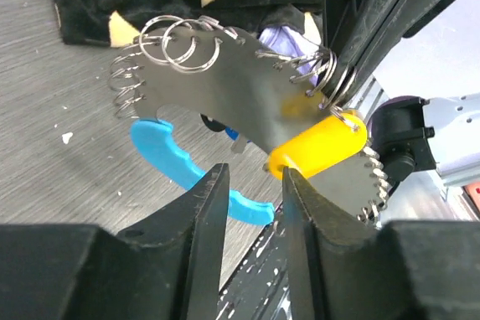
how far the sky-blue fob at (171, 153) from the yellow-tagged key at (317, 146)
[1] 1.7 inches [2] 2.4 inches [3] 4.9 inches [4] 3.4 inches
4
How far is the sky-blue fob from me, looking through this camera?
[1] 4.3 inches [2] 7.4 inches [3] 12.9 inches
2
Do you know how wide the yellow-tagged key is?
0.8 inches
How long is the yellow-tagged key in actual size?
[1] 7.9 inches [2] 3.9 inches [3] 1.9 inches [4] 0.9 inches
3
